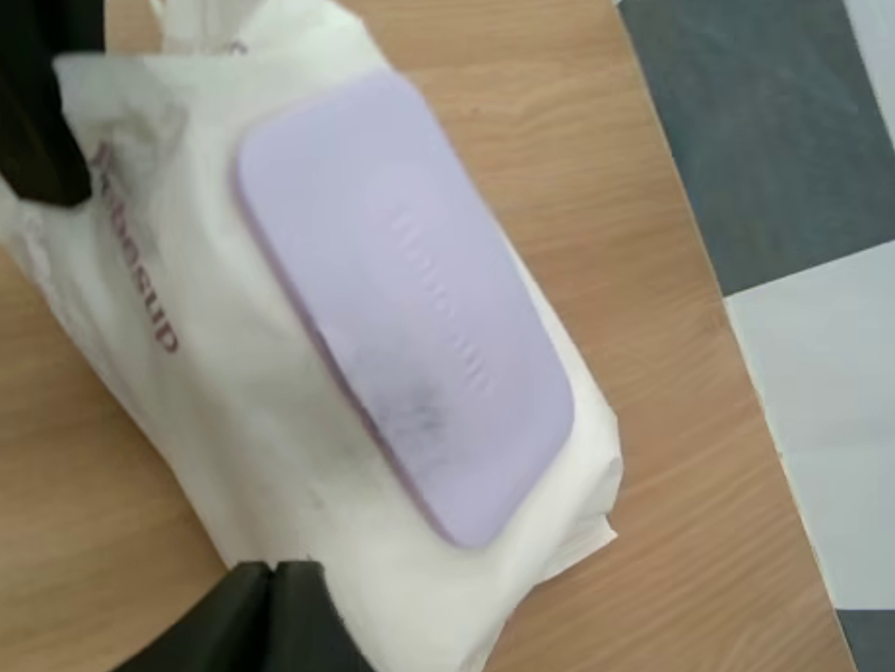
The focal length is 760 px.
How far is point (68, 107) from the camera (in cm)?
16.2
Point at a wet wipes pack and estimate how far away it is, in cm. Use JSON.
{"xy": [290, 282], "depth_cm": 15.8}
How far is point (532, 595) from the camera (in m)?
0.28
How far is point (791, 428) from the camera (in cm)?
34.6
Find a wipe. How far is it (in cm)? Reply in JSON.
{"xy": [156, 276], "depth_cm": 16.3}
